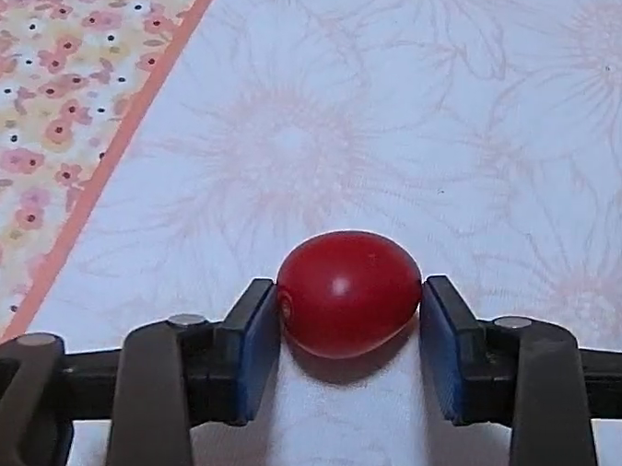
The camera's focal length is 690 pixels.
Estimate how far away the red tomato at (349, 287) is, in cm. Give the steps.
True size ≈ 2.9 cm
Endpoints: (344, 231), (357, 358)
Apparent size = √((357 - 344)² + (358 - 231)²) = 128 px
Distance = focal length · true size / apparent size = 690 · 2.9 / 128 = 15.6 cm
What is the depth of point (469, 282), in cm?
18.3
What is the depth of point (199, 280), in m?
0.177
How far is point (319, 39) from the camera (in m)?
0.232
